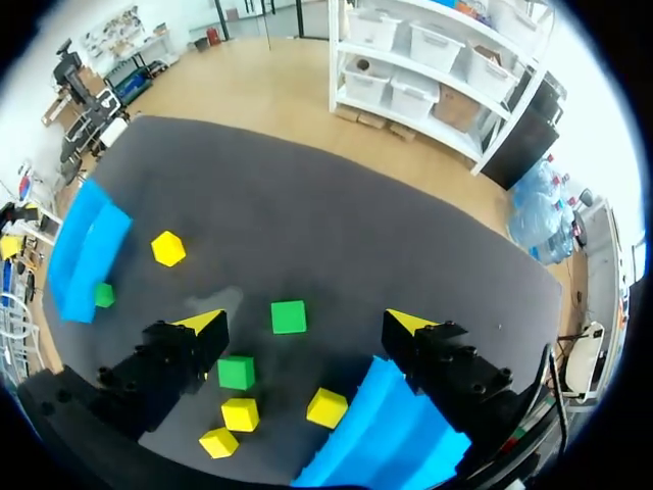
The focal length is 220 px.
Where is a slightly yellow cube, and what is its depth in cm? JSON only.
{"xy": [168, 250], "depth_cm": 22.3}
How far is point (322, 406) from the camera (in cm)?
15.3
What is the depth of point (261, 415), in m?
0.172
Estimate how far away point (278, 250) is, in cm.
24.2
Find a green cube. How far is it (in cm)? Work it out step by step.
Pixel: (289, 313)
Endpoints: (271, 319), (305, 315)
Apparent span = √((305 − 271)² + (319 − 315)²) = 34 px
Physical span ≈ 3.1 cm
Depth = focal length × physical span ÷ apparent span = 220 × 3.1 ÷ 34 = 20.1 cm
